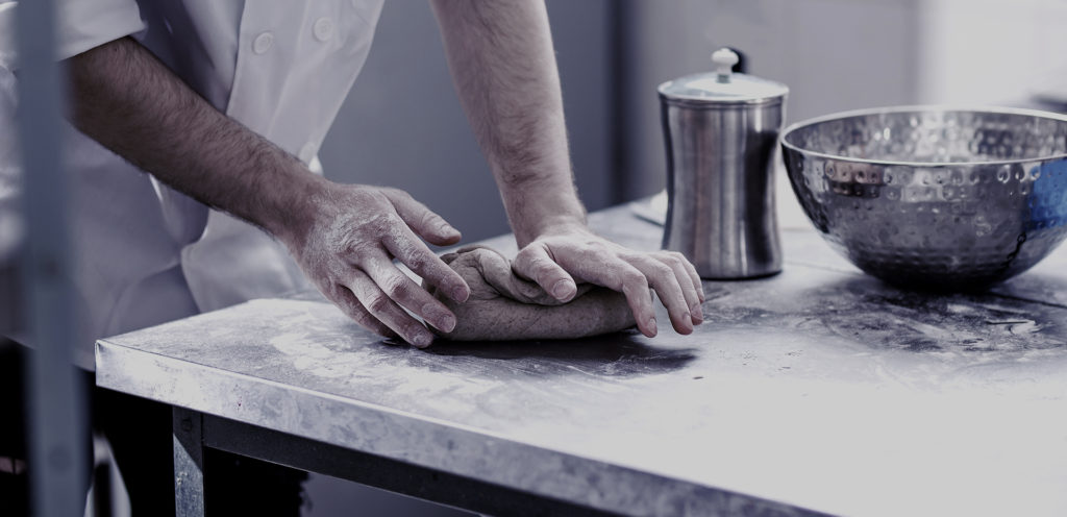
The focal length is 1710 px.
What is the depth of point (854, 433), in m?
1.124
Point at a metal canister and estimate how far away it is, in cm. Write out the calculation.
Pixel: (722, 169)
Edge pixels: (718, 51), (726, 277)
Span in the image = sqrt((726 - 718)**2 + (277 - 51)**2) = 226 px
Real span ~ 19.8 cm
Depth = focal length * real span / span in the image = 1710 * 19.8 / 226 = 149.8 cm
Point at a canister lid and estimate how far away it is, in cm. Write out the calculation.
Pixel: (722, 85)
Edge pixels: (660, 85), (788, 87)
Span in the image = sqrt((788 - 660)**2 + (87 - 85)**2) = 128 px
Real span ~ 11.2 cm
Depth = focal length * real span / span in the image = 1710 * 11.2 / 128 = 149.6 cm
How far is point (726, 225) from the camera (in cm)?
149.4
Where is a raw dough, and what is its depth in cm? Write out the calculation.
Pixel: (524, 303)
Edge pixels: (430, 289), (633, 323)
Span in the image = sqrt((633 - 430)**2 + (323 - 289)**2) = 206 px
Real span ~ 15.8 cm
Depth = focal length * real span / span in the image = 1710 * 15.8 / 206 = 131.2 cm
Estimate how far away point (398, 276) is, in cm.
127.9
